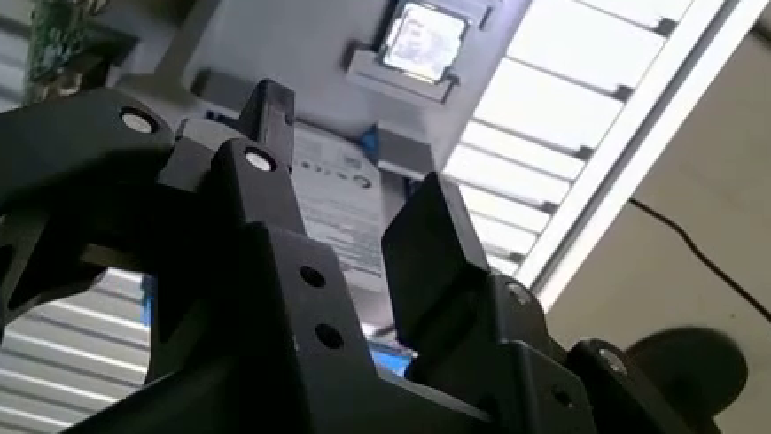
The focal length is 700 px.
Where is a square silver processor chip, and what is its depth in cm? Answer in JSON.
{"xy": [424, 36], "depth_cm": 34.1}
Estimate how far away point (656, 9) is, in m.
0.353
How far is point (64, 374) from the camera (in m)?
0.491
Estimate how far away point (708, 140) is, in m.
1.261
